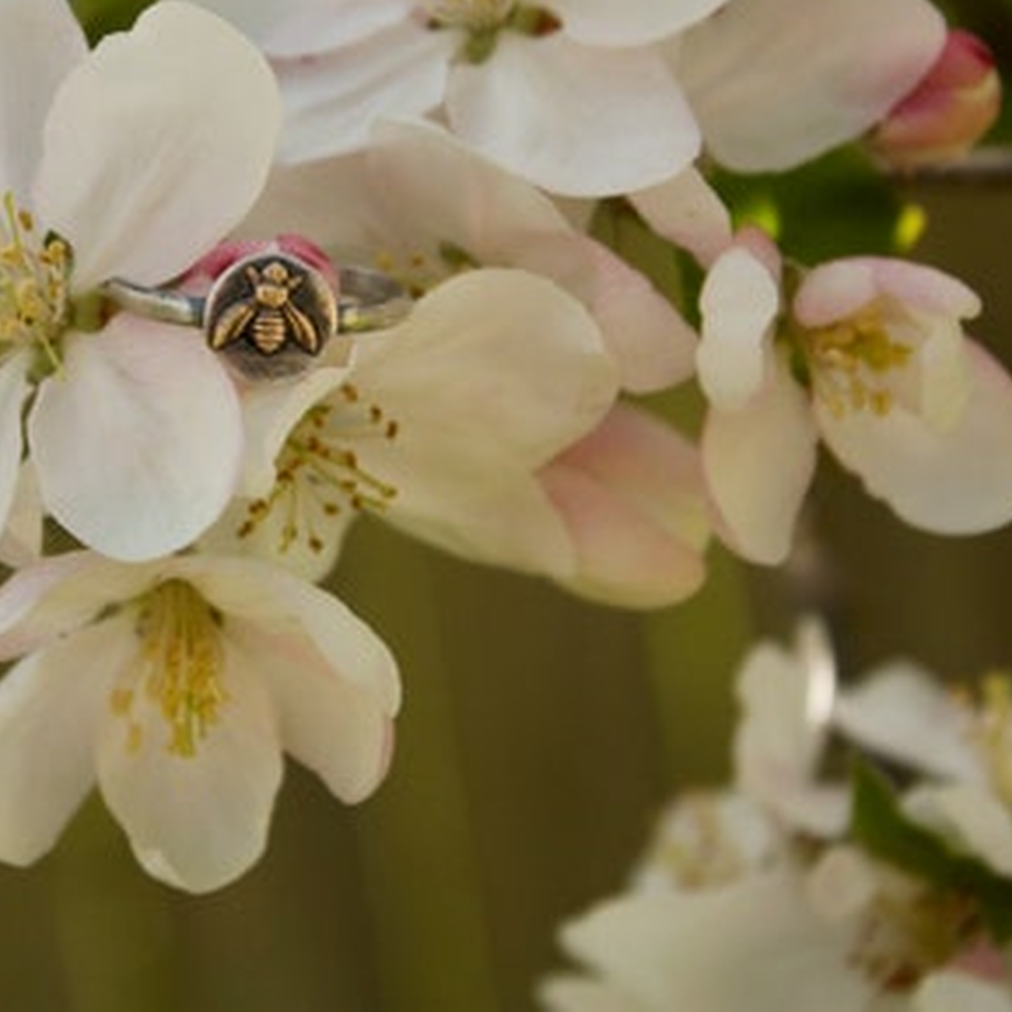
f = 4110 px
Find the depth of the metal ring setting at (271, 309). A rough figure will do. 25 centimetres
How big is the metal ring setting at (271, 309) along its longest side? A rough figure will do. 2 centimetres
